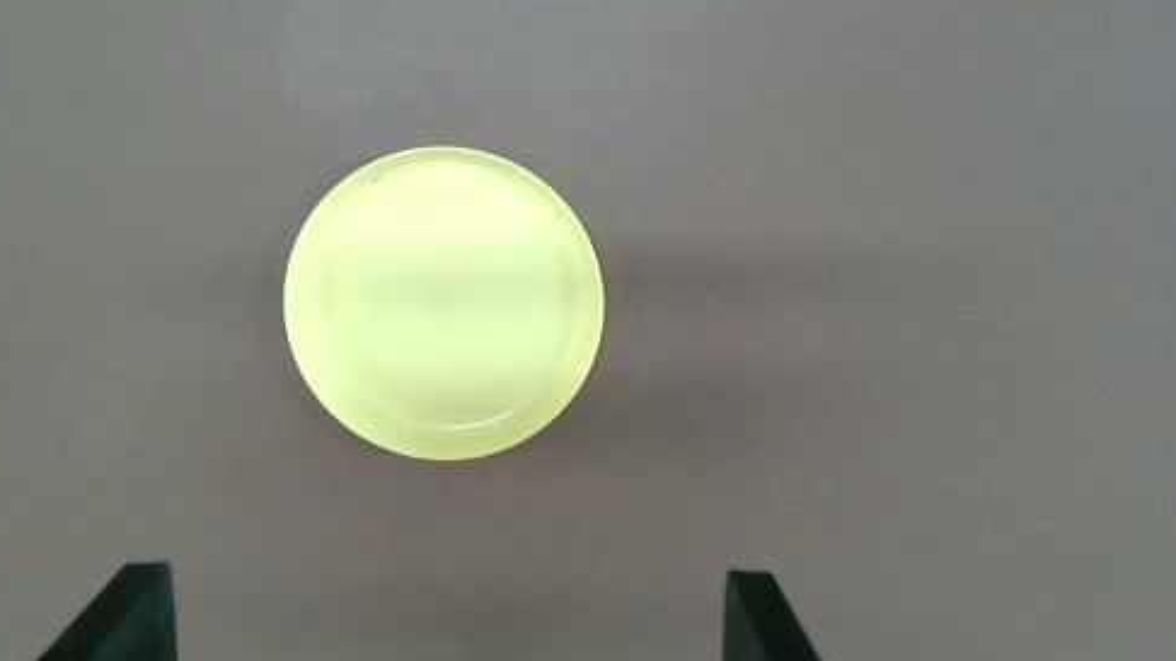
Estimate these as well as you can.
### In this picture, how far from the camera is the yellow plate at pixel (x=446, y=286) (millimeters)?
It's 555 millimeters away.

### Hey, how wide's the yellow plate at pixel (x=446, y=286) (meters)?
I'd say 0.185 meters.

